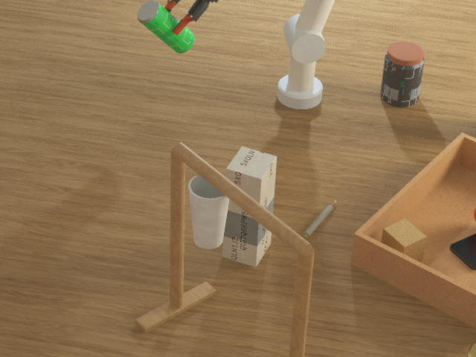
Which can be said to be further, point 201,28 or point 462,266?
point 201,28

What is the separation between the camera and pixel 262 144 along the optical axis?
273.9cm

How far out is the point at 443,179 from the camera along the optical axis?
2665 mm

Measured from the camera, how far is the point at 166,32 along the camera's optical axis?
266.8 cm

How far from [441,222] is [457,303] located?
258 millimetres

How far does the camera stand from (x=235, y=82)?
9.549ft

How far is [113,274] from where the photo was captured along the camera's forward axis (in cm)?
241.8

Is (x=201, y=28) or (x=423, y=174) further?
(x=201, y=28)

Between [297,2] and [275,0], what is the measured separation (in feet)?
0.17

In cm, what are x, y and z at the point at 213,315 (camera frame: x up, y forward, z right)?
(-24.4, 234.6, -4.3)

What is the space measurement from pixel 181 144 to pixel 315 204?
0.55 meters

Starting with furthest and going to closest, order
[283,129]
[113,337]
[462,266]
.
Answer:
[283,129], [462,266], [113,337]

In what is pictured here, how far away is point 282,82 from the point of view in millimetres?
2856

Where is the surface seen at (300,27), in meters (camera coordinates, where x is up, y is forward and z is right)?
(0.313, 2.740, 0.130)

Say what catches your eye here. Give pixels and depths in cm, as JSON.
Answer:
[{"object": "jar", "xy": [402, 74], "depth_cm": 279.8}]

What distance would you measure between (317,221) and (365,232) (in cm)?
13.4

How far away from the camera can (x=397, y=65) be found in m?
2.79

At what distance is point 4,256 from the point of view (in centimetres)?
244.5
